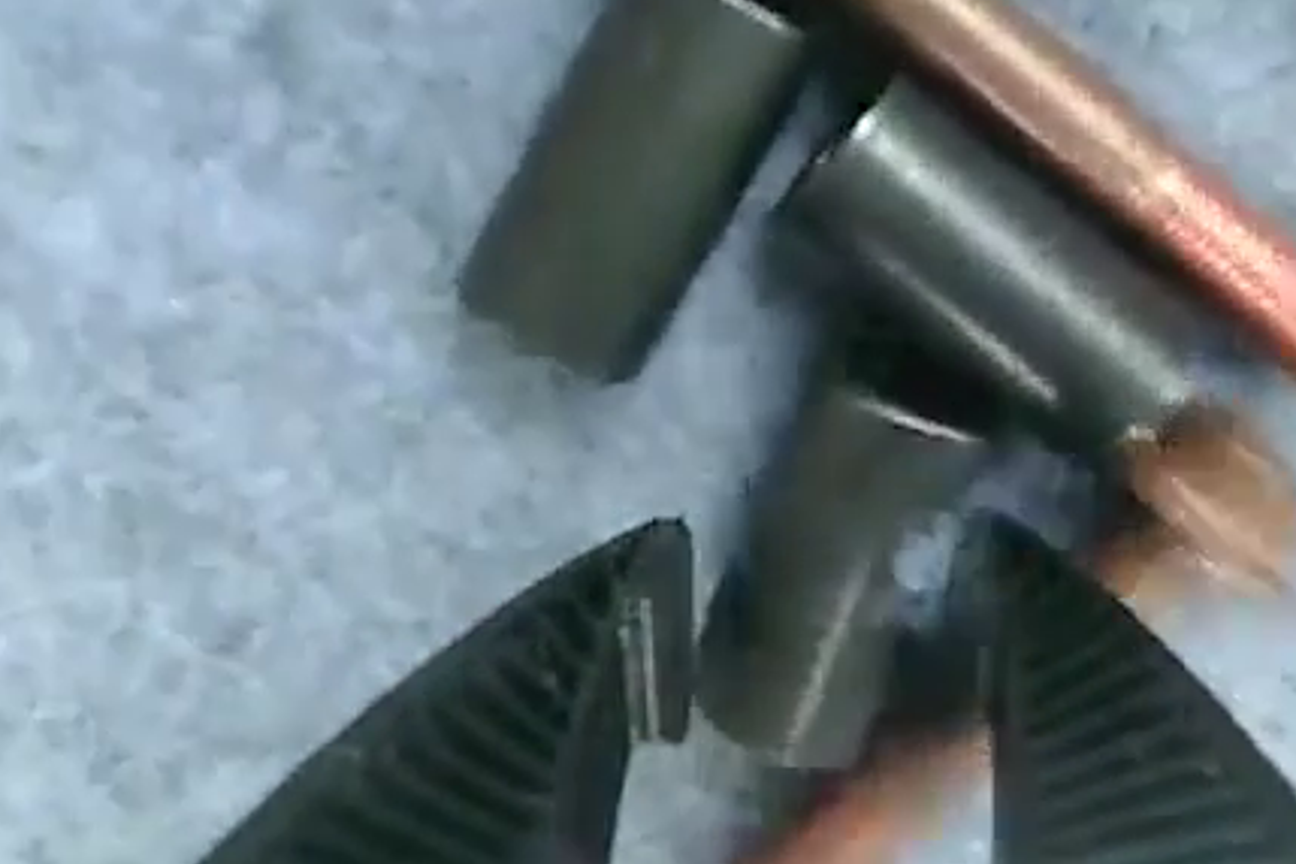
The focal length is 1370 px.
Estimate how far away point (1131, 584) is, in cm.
12.6
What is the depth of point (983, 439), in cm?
11.9
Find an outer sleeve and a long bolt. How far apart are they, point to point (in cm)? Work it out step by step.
Outer sleeve: pixel (629, 158), depth ≈ 11.0 cm
Long bolt: pixel (1043, 83), depth ≈ 11.1 cm
Difference across the image ≈ 3.4 cm
Depth difference = 11.1 − 11.0 = 0.1 cm
Straight-line distance = √(difference across the image² + depth difference²) = √(3.4² + 0.1²) = 3.4 cm
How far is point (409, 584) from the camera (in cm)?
13.2
